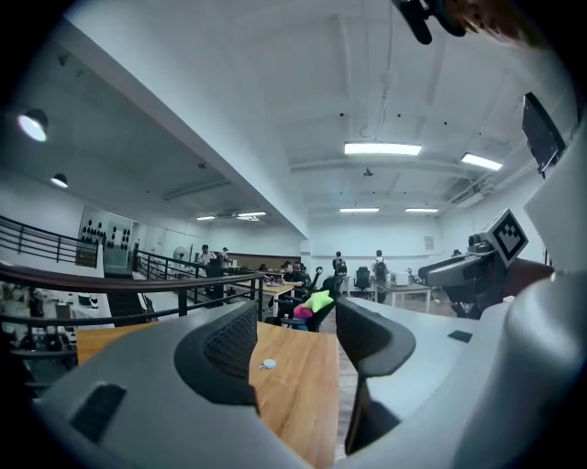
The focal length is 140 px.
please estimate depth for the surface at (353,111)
~67.2 in.
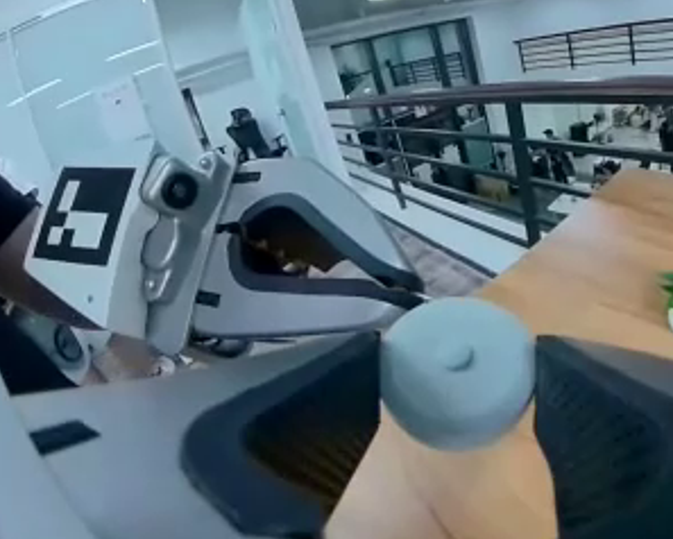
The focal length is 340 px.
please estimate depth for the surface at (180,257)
~6.9 in.
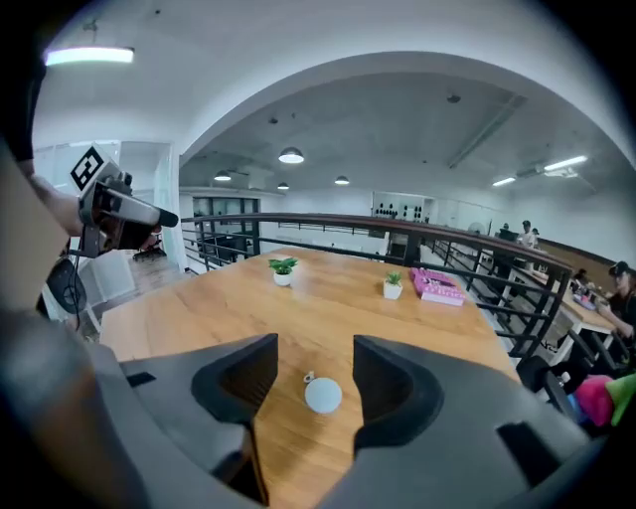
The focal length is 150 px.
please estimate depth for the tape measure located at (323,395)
~6.6 in.
